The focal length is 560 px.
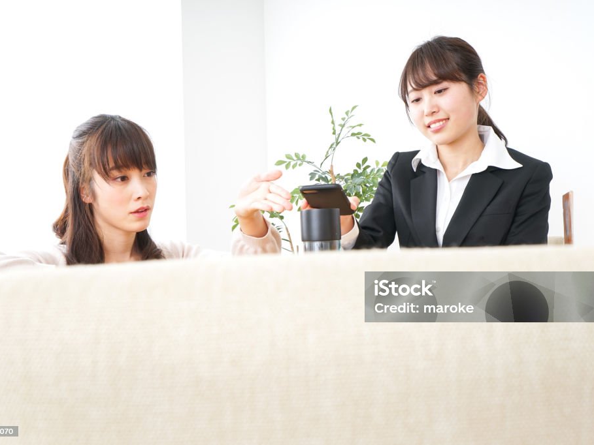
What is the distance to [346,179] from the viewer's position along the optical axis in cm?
308

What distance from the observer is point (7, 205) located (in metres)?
3.04

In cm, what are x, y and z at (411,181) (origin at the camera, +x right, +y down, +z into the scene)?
(37, -13, 177)

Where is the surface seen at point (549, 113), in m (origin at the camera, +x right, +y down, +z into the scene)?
(1.49, -0.65, 3.27)

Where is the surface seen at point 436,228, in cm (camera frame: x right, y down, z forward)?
(42, 2, 168)

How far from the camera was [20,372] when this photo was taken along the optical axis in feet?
1.05

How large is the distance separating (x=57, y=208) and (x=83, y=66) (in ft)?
3.00

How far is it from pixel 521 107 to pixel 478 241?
207 cm

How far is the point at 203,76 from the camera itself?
162 inches

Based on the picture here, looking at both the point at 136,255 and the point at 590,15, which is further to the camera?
the point at 590,15

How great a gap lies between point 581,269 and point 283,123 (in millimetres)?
4321

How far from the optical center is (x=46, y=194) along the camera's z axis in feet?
10.5

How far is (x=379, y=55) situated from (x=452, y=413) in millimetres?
3942

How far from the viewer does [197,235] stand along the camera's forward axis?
3.99m

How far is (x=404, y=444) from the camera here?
317 mm

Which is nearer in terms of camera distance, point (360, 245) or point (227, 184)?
point (360, 245)

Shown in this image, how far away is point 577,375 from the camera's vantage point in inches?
11.7

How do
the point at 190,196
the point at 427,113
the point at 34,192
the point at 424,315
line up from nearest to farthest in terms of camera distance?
the point at 424,315
the point at 427,113
the point at 34,192
the point at 190,196

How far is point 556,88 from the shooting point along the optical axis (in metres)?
3.26

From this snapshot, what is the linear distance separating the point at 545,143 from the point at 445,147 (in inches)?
72.0

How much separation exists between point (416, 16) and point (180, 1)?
1.65 meters

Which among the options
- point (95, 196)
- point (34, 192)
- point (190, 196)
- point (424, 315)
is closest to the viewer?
point (424, 315)

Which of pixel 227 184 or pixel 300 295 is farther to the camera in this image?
pixel 227 184
